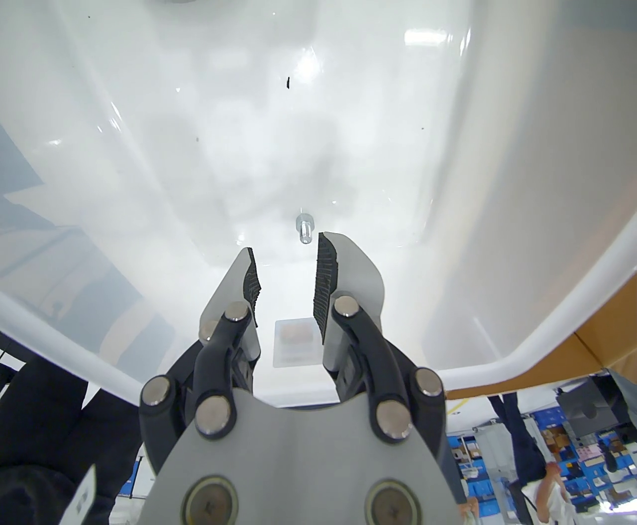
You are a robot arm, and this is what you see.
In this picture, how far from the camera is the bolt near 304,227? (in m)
Somewhere near 0.159 m.

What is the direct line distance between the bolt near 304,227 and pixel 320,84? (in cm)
Roughly 8.0 cm in a straight line.

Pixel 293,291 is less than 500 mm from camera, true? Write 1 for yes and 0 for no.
1

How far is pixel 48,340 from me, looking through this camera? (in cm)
Estimated at 8.0 cm.

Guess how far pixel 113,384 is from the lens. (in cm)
Pixel 113,384 sits about 10.4 cm away.

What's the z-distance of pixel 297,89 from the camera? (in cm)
It's roughly 11.2 cm from the lens.

